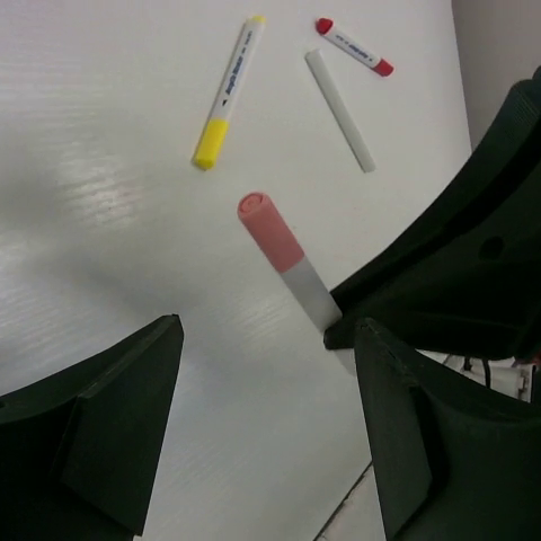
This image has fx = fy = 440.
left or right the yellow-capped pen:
Left
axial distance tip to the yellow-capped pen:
16cm
